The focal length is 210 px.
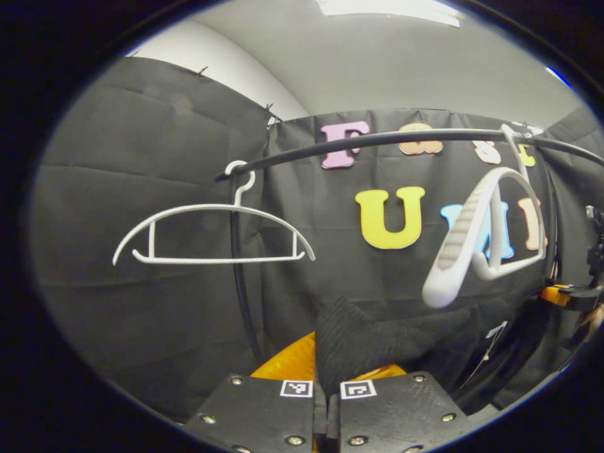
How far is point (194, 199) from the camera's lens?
2.519 feet

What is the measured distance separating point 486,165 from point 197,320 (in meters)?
1.582

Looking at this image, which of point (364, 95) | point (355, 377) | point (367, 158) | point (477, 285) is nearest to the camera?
point (355, 377)

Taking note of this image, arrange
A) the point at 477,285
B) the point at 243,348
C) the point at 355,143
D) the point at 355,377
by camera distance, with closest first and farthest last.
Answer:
the point at 355,377
the point at 355,143
the point at 477,285
the point at 243,348

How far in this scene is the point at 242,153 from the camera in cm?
104.6

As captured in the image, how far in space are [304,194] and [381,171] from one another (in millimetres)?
427

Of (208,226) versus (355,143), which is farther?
(208,226)

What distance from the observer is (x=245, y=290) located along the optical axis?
0.372 meters

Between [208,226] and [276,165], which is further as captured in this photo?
[276,165]

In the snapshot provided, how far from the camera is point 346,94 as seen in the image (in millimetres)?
2181

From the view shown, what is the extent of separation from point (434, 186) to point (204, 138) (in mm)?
1142

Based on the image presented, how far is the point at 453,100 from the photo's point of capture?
1.550 metres

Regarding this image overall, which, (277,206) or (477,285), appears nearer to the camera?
(477,285)

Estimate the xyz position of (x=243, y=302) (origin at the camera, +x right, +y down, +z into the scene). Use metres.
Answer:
(-0.122, 0.172, 0.368)

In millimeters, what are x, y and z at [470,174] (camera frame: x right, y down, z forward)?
(811, -300, 694)

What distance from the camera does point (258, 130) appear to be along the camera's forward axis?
1.182m

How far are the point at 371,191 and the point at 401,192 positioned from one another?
0.464ft

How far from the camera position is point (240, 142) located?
1.039 meters

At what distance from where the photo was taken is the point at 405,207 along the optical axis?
81.5 cm

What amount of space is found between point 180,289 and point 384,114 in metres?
1.501

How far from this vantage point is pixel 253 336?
36.1 centimetres

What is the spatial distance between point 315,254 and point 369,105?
8.794 ft

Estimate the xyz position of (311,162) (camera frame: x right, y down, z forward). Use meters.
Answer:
(0.045, -0.416, 1.091)
